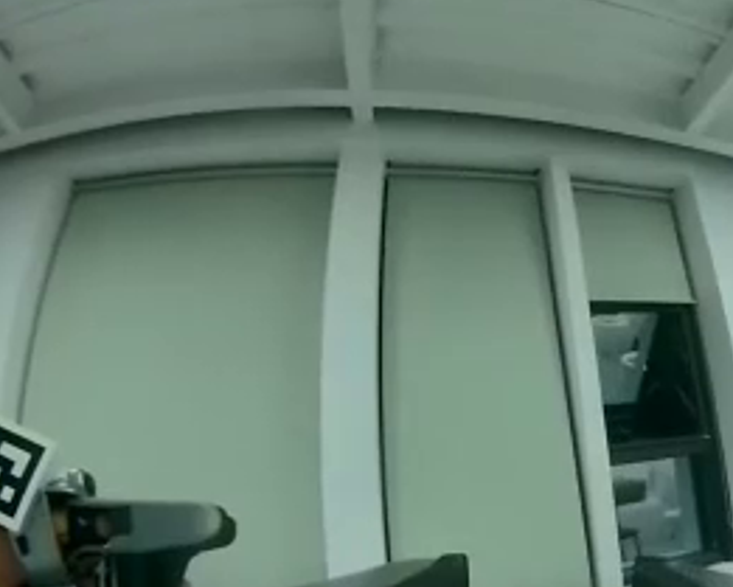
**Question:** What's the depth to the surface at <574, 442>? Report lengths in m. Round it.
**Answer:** 1.57m.

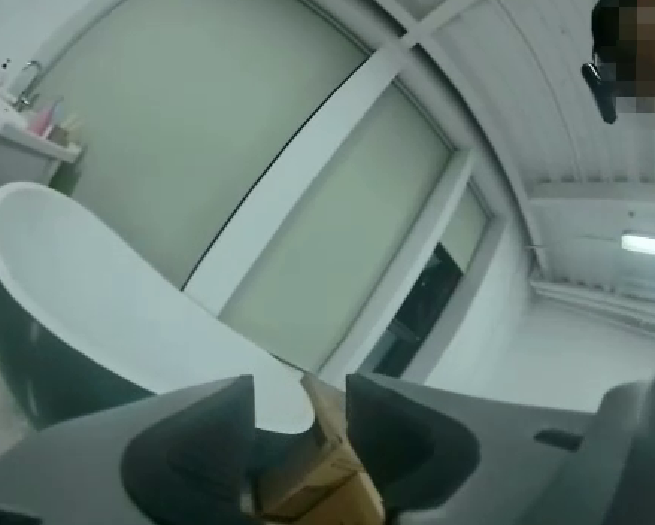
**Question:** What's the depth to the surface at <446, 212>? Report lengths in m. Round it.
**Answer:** 1.54m.

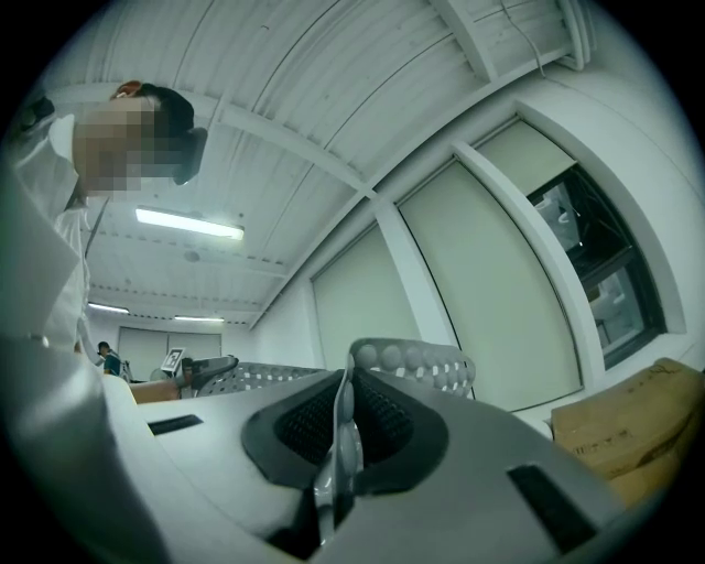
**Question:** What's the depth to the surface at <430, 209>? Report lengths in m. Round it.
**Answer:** 1.43m.

